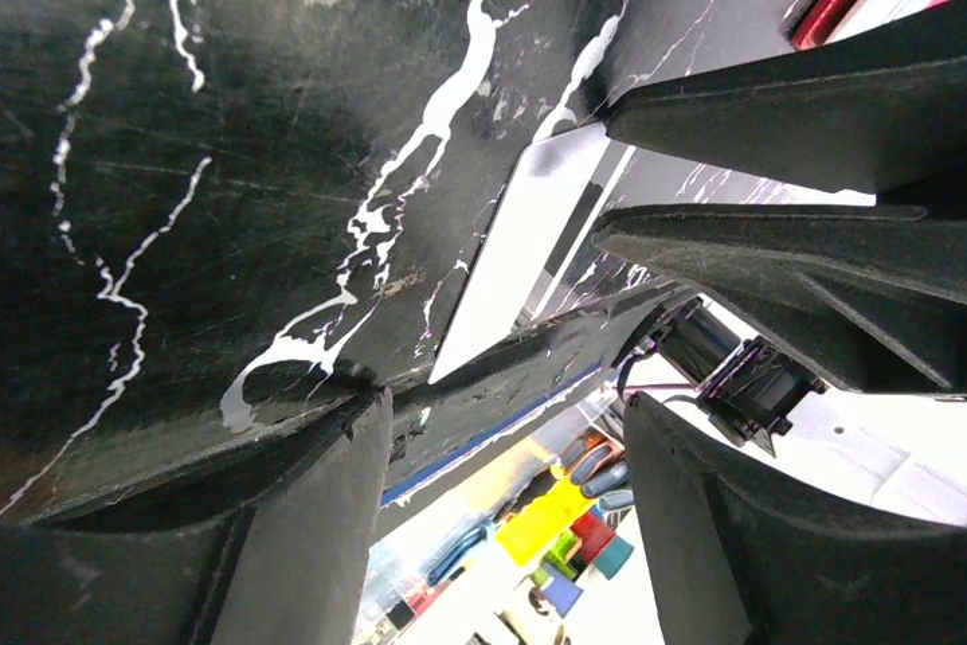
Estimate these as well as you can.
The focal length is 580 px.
Q: lateral offset of the card from the end effector's fingertips. In mm, please. Roughly is fine.
Answer:
Right 4 millimetres.
Tell me how far into the scene the card sits, measured from the camera. In mm, please. Roughly is fine.
Answer:
153 millimetres.
